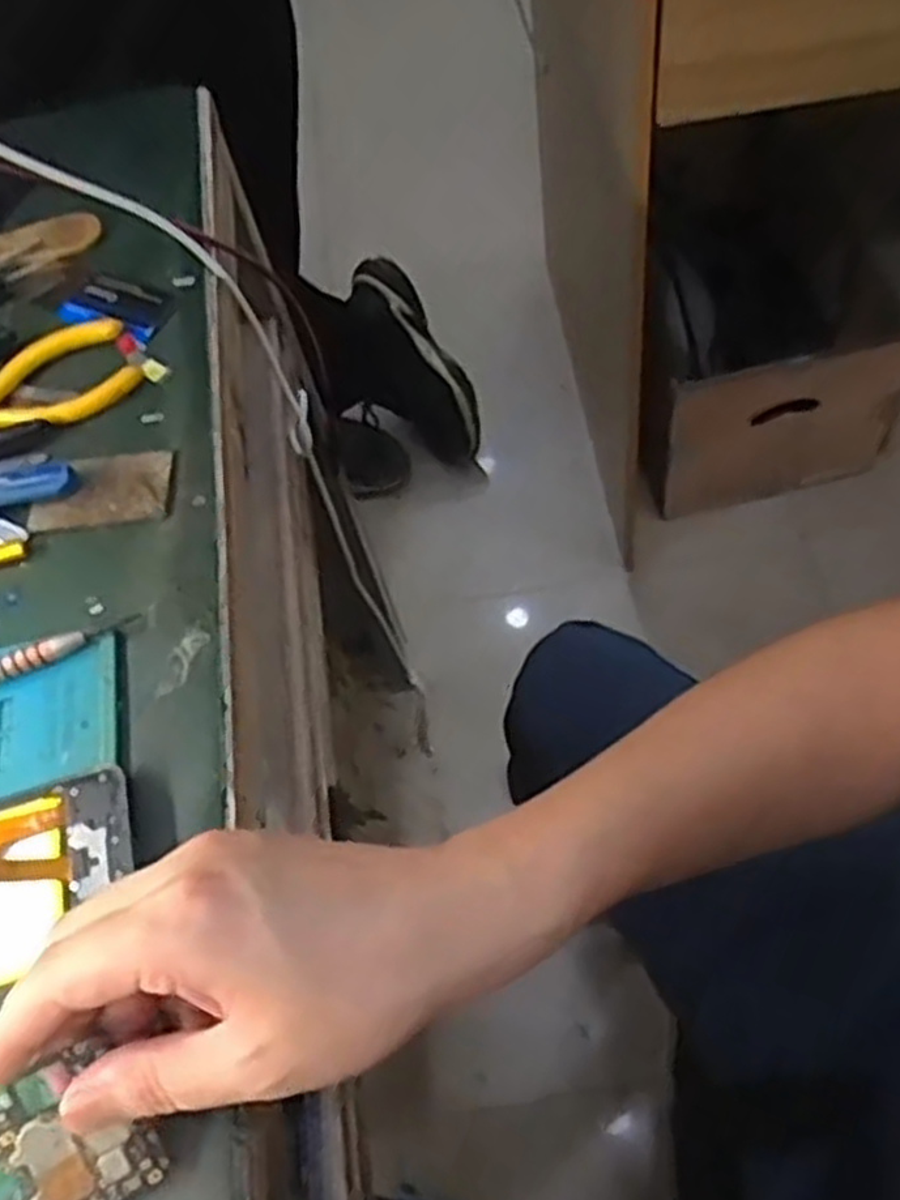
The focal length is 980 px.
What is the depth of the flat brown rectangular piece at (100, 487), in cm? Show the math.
Edge pixels: (28, 510), (171, 492)
Physical size: about 6.3 cm
Apparent size = sqrt((171 - 28)^2 + (510 - 492)^2) = 144 px
Depth = focal length * physical size / apparent size = 980 * 6.3 / 144 = 42.9 cm
